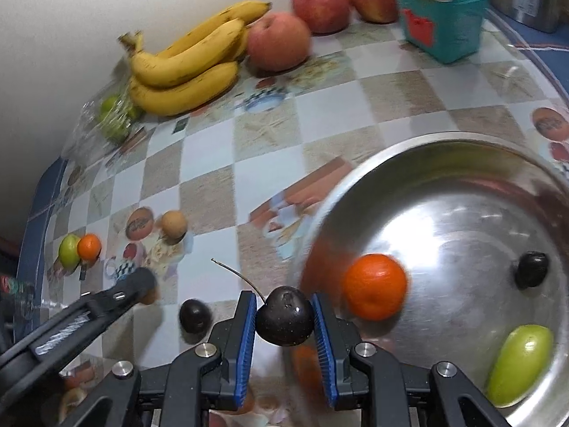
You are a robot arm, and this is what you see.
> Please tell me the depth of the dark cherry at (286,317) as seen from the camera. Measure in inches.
Depth: 4.4 inches.
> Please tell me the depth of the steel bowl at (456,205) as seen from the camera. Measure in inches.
Depth: 6.4 inches.
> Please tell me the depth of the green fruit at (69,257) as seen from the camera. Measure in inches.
Depth: 11.6 inches.
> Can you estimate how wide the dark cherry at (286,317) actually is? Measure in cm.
Maybe 2.5 centimetres.
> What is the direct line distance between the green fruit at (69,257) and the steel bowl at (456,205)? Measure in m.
~0.443 metres
